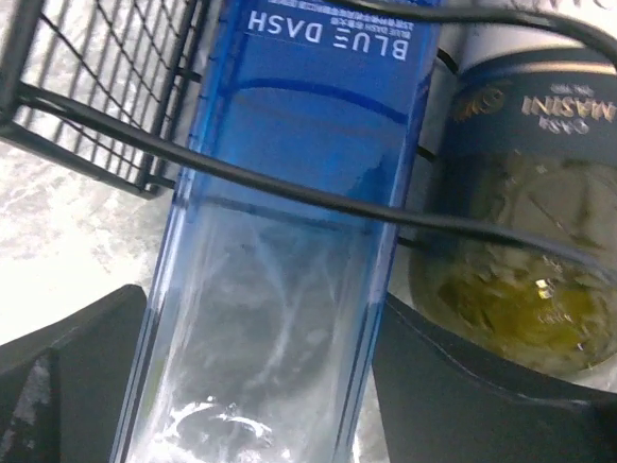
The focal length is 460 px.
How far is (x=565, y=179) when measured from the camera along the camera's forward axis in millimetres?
135

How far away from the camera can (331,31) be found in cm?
13.2

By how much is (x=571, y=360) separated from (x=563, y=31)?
0.10m

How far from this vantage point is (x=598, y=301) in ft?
0.46

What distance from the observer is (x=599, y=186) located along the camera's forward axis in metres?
0.13

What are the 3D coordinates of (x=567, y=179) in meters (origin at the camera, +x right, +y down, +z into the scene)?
(0.072, -0.014, 0.135)

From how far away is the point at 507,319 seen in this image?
14.6 centimetres

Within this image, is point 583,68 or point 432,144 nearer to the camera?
point 583,68

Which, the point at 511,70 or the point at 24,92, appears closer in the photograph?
the point at 24,92

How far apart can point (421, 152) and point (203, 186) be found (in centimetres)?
10.9

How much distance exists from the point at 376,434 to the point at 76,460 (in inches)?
5.68

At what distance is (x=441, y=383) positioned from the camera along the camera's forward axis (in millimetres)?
83

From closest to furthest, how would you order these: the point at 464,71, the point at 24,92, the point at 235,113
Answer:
the point at 24,92 → the point at 235,113 → the point at 464,71

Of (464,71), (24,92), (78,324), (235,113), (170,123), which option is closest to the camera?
(24,92)

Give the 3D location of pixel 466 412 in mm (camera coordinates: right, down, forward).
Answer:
(24, 28, 72)

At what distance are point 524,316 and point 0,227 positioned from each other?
195mm

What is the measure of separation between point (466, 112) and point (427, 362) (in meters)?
0.10

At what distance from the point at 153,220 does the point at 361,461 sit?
140 millimetres

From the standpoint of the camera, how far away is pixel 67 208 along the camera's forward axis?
0.598 ft

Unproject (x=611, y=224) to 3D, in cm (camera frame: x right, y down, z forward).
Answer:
(8.4, -0.2, 13.5)

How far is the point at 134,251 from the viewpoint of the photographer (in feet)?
0.61

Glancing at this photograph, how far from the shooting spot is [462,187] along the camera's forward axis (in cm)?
15.3

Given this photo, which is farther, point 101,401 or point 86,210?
point 86,210
